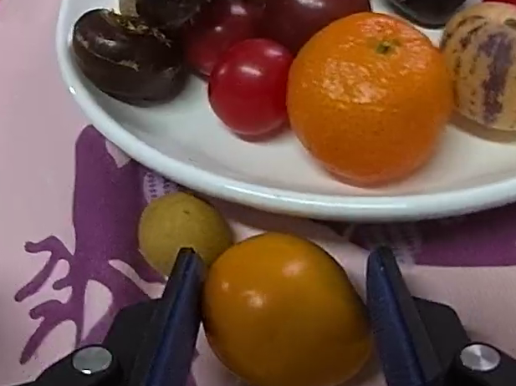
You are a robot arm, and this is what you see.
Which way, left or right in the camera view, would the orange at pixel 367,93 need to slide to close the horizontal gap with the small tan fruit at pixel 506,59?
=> right
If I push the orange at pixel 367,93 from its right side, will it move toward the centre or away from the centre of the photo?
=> toward the centre
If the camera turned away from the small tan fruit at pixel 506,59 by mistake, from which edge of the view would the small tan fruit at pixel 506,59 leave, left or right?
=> right
